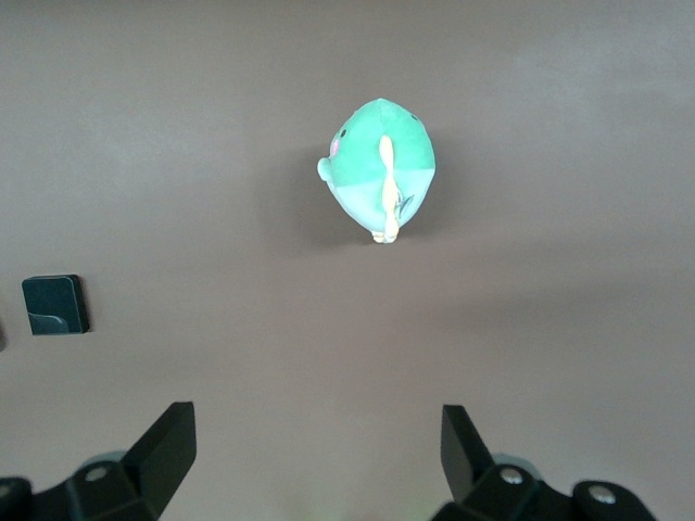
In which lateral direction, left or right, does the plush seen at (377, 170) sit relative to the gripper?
Going by the photo, right.
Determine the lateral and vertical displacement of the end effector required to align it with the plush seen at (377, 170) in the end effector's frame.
You'd move 1 inch to the right and 5 inches up.
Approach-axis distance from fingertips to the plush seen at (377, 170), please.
Looks like 9 inches.
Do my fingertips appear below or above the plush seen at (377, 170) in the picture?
In the picture, the fingertips are below the plush seen at (377, 170).
